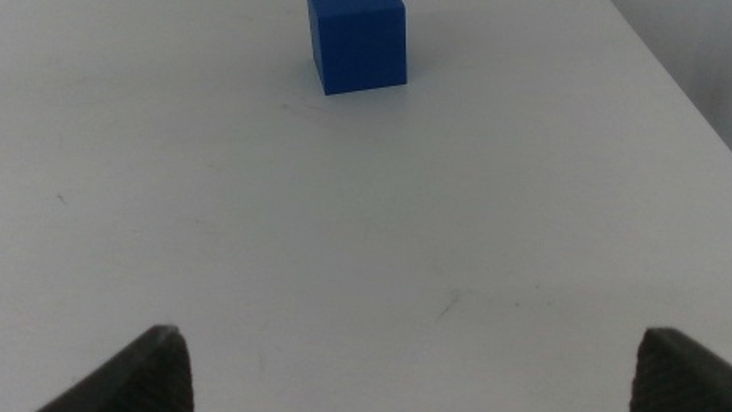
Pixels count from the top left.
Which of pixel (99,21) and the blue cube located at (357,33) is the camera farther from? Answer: pixel (99,21)
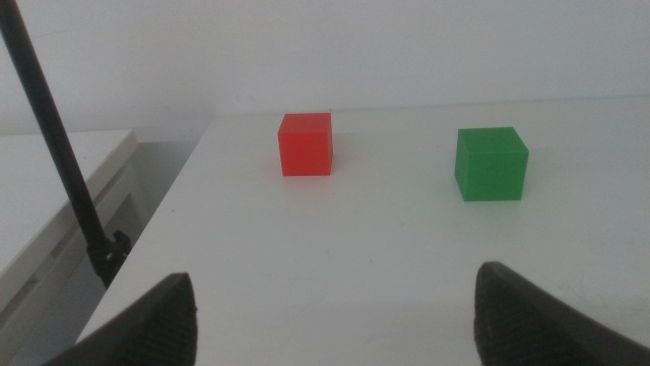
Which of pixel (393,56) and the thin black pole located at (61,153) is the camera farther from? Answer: pixel (393,56)
